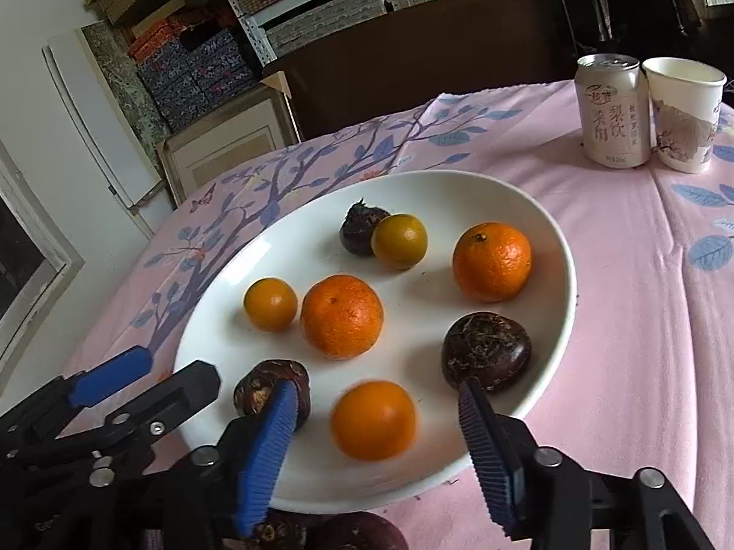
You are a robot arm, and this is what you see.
estimated 3D distance, the small orange @ x=374, y=421 to the drink can @ x=612, y=111 (centimeters) = 27.3
the small orange measured width (centimeters) = 3.8
the drink can depth estimate (centimeters) = 21.8
the small orange camera depth (centimeters) = 14.7
